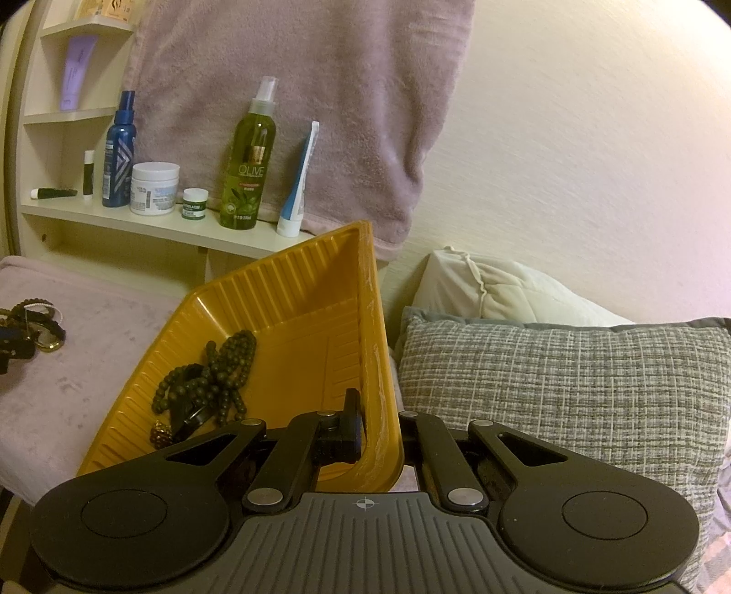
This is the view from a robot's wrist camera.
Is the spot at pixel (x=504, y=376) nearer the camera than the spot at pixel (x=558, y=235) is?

yes

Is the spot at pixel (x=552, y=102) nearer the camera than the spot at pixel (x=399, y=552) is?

no

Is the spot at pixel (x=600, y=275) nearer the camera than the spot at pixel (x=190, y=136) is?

no

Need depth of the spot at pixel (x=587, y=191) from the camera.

17.3 inches

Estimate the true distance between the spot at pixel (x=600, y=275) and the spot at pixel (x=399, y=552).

25.7 inches

